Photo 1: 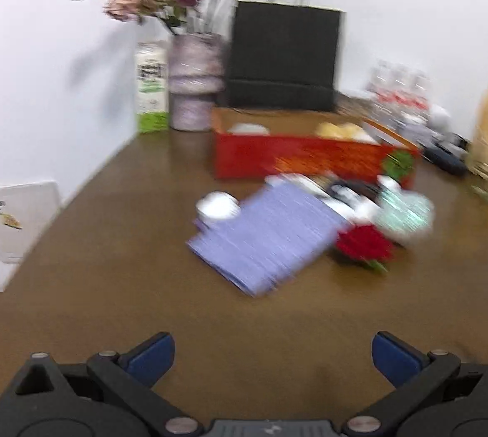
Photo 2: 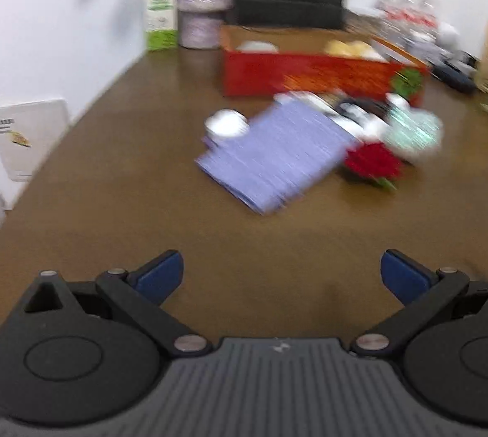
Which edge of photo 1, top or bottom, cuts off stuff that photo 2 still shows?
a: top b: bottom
b
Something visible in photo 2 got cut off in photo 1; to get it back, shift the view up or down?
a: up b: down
b
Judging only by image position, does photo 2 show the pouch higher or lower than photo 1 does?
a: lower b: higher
b
